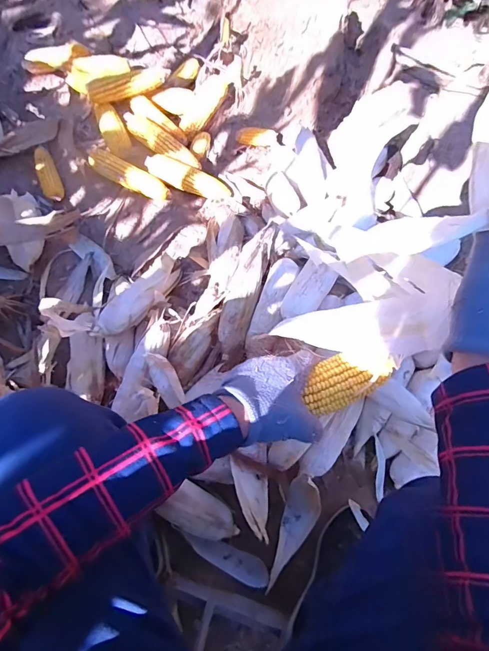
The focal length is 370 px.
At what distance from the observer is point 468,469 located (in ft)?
0.870

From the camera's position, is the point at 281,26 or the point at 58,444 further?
the point at 281,26

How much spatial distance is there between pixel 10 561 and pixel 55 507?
0.035 m

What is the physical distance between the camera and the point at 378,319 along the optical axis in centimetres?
36.0

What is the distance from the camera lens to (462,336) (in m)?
0.293

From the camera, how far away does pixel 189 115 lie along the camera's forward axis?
0.900m

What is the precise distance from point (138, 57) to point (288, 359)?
106.0 centimetres

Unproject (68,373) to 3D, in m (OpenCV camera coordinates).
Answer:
(-0.309, 0.084, 0.654)

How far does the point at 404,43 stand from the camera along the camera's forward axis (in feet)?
3.098

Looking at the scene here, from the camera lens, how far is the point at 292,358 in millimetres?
360

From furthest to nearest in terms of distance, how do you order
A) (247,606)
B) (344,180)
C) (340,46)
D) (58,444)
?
(340,46) → (344,180) → (247,606) → (58,444)

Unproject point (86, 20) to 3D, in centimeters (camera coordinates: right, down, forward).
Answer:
(-43.6, -84.4, 103.0)

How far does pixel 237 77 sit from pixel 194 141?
0.209 metres

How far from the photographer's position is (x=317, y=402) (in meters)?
0.363

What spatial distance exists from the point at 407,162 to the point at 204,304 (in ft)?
1.732

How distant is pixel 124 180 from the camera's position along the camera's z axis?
814 mm

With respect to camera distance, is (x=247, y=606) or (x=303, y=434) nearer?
(x=303, y=434)

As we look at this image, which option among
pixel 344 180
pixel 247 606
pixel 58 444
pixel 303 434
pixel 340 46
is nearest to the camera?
pixel 58 444

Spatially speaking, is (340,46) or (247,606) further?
(340,46)

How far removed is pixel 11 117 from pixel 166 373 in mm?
797

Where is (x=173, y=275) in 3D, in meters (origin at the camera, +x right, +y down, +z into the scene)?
(-0.144, -0.102, 0.757)

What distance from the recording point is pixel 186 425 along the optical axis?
289 mm

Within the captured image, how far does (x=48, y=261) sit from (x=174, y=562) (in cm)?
64.0
